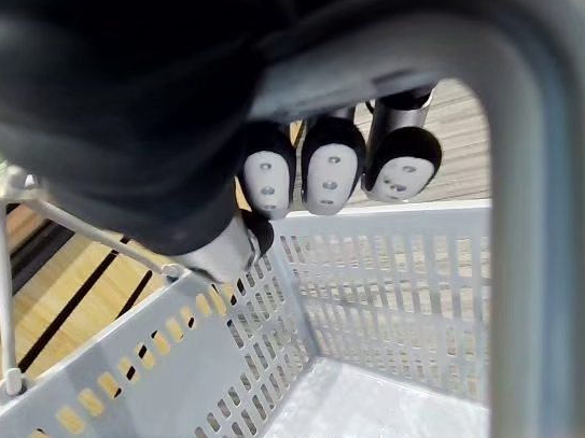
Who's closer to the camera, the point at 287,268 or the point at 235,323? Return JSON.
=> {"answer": "point at 235,323"}
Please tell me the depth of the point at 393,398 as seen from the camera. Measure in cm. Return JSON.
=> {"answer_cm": 30.0}
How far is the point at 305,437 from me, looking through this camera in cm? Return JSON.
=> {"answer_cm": 28.7}
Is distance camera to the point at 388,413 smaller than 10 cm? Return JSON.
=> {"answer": false}
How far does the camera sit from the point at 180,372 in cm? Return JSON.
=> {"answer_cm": 23.0}
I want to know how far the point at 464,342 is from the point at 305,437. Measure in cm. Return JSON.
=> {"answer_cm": 15.7}
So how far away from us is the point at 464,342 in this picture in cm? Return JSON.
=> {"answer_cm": 25.9}
